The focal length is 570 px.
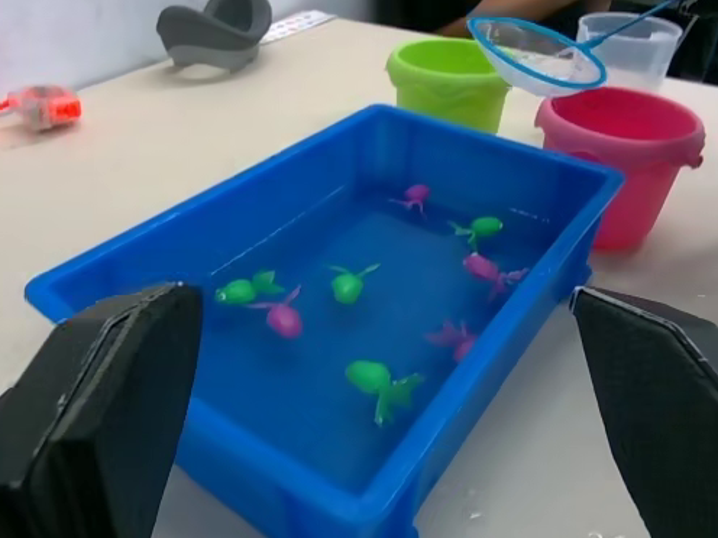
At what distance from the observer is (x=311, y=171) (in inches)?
15.93

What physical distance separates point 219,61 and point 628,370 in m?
0.740

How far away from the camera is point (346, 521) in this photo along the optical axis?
0.563 ft

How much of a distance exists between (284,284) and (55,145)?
1.216 ft

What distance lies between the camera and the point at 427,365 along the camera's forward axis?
1.017ft

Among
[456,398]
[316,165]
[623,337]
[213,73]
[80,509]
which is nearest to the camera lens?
[80,509]

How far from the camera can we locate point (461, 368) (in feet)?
0.727

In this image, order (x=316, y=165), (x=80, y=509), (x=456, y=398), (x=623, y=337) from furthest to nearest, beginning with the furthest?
(x=316, y=165) → (x=456, y=398) → (x=623, y=337) → (x=80, y=509)

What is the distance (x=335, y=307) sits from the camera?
0.354 m

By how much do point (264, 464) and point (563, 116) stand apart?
1.204 feet

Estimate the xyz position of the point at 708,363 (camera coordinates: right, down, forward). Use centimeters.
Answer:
(4.2, 1.1, 6.8)

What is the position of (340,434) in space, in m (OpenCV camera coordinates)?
(-0.009, 0.080, 0.277)

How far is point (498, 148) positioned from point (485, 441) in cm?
20.3

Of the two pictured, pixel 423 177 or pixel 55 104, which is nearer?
pixel 423 177

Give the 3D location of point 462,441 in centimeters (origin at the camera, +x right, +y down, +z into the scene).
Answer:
(4.9, 8.3, 27.3)

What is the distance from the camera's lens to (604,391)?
0.298ft

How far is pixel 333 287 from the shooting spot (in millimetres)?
351

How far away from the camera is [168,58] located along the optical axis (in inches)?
31.81

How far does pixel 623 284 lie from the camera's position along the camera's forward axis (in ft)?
1.294

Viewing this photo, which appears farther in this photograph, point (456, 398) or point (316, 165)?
point (316, 165)

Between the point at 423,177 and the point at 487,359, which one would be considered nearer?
the point at 487,359

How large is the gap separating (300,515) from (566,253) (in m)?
0.178
